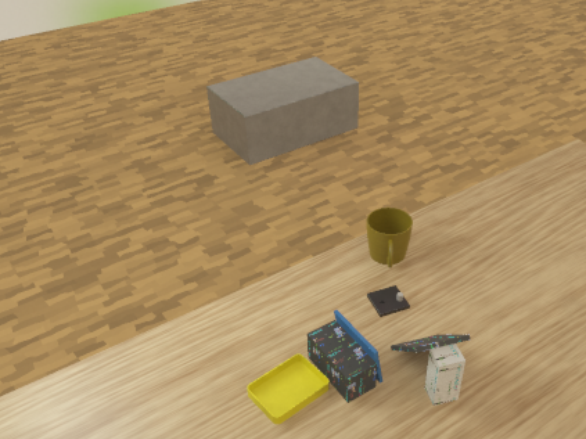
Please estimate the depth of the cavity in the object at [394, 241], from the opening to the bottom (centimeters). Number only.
8
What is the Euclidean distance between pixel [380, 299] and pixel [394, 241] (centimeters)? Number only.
13
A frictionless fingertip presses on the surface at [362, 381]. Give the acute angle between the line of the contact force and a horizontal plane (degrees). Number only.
1
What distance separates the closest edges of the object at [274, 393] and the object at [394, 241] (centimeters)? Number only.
28
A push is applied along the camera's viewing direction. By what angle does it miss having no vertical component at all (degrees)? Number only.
37
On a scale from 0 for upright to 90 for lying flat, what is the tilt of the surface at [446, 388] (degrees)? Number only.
0
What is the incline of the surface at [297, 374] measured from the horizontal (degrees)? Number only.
0
